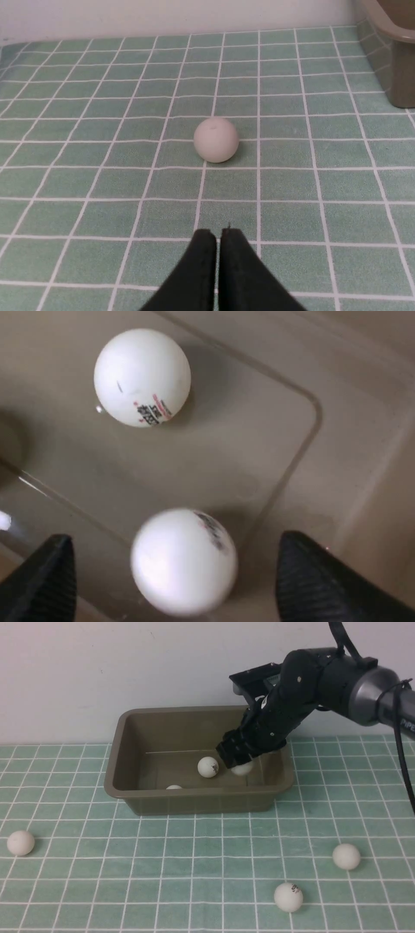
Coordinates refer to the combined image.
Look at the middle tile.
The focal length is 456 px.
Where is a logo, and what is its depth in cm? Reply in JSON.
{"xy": [149, 413], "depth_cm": 18.1}
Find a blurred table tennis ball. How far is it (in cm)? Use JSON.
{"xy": [183, 562], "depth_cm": 15.5}
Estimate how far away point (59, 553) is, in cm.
10.4
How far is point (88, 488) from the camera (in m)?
0.203
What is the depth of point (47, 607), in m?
0.095
